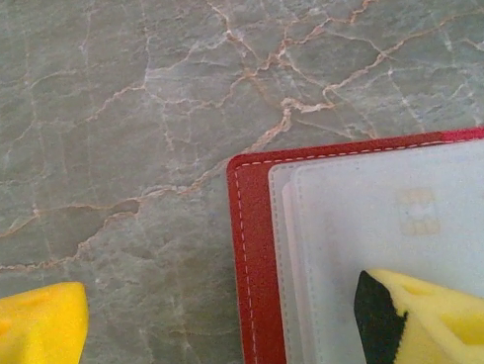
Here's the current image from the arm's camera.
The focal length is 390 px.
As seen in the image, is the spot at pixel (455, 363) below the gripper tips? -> yes
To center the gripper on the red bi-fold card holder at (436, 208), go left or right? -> right
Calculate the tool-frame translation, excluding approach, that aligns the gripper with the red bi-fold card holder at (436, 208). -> right: 5.0 cm / up: 2.1 cm
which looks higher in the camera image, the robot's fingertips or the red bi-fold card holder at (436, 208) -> the red bi-fold card holder at (436, 208)
